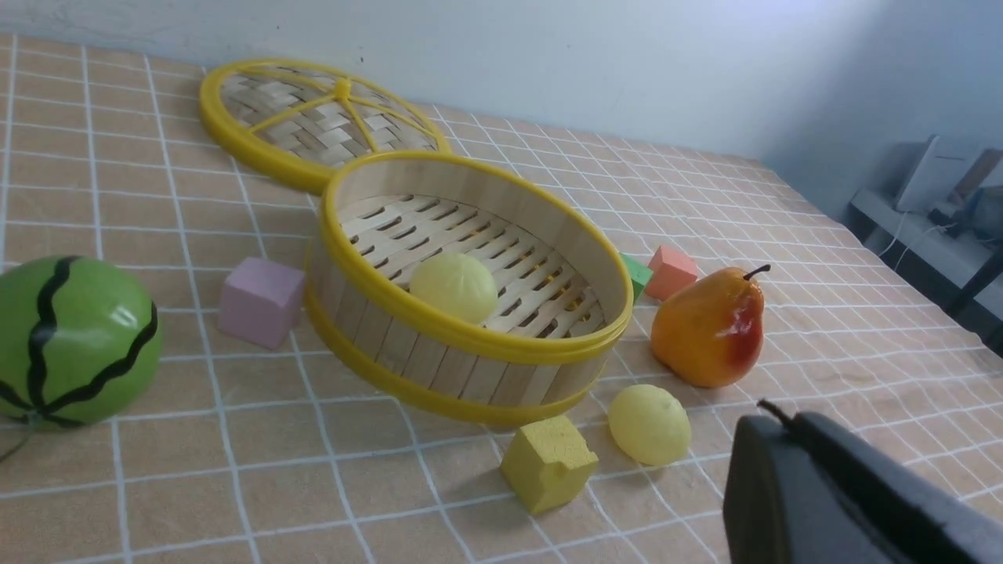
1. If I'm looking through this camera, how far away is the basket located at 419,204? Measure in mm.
around 551 millimeters
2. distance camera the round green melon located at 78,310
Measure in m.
around 0.288 meters
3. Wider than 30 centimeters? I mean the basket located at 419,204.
no
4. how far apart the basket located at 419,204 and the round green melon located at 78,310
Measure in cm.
around 29.3 centimeters
